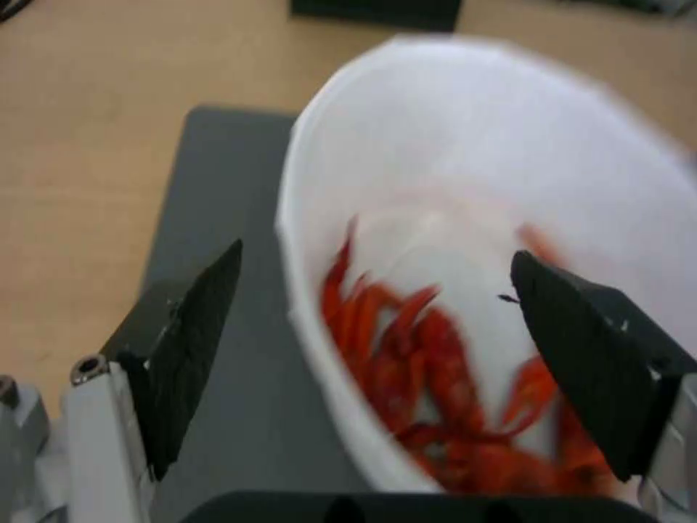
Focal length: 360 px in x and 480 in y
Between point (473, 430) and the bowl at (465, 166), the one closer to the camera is point (473, 430).
